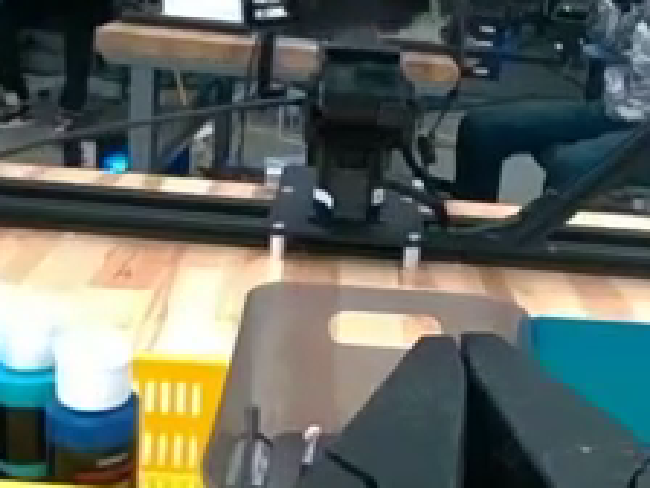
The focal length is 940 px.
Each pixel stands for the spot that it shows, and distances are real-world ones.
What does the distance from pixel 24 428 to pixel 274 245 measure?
0.40 metres

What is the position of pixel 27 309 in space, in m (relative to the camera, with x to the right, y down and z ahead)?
(-0.116, 0.025, 0.376)

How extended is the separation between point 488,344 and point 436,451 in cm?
2.9

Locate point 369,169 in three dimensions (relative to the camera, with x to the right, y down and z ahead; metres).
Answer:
(0.037, -0.060, 0.755)

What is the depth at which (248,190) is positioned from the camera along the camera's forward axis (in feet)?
3.00

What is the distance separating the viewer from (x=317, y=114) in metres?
0.74

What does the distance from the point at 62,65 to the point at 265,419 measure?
4.56 meters

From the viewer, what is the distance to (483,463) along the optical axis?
0.09 metres

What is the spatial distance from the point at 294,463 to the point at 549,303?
0.31 m

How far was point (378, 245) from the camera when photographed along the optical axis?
0.76 metres

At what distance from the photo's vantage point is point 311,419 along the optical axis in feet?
1.62

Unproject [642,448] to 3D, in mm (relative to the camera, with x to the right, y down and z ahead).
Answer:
(26, 17, 75)

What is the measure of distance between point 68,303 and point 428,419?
580 millimetres

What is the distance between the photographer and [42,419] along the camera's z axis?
1.220 ft

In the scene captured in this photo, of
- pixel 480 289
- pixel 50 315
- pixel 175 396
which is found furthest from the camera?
pixel 480 289

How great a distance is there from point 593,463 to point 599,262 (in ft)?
2.39

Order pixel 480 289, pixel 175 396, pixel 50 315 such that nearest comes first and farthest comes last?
pixel 50 315 < pixel 175 396 < pixel 480 289

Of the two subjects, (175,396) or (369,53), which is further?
(369,53)

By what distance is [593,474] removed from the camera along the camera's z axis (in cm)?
7.0

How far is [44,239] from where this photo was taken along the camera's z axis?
2.468 ft

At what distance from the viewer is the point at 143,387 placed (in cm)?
44.5

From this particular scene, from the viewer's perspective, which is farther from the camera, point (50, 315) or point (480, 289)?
point (480, 289)
